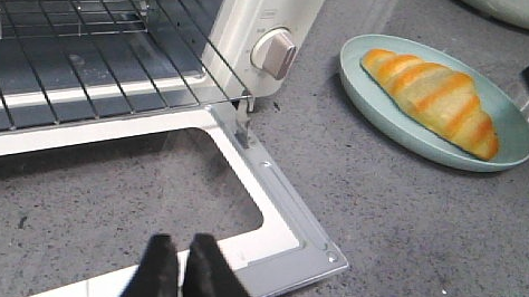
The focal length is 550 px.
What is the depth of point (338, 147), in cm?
47.6
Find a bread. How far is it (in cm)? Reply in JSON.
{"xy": [438, 95], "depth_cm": 53.4}
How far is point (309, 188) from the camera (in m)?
0.43
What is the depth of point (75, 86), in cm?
38.0
